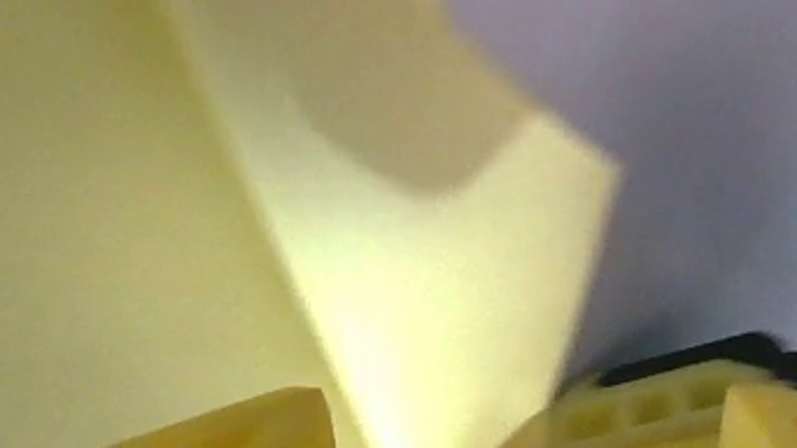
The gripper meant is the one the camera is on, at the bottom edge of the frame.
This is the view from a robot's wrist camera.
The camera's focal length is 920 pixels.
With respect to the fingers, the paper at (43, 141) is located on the left.
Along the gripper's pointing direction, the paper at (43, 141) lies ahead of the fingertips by thirty-four millimetres.
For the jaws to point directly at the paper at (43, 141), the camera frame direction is up.
